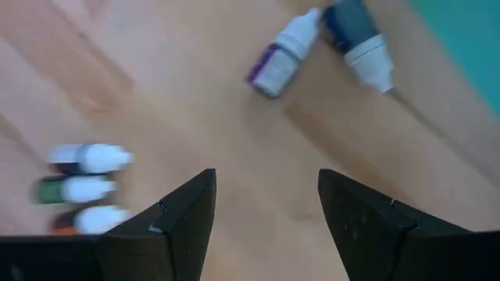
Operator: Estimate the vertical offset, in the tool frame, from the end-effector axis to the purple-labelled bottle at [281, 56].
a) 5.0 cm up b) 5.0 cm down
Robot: a) 5.0 cm up
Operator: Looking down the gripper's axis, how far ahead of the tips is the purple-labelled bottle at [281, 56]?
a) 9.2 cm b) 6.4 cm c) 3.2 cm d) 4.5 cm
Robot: c) 3.2 cm
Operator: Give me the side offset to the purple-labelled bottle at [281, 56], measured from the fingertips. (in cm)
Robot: 0.5 cm to the right
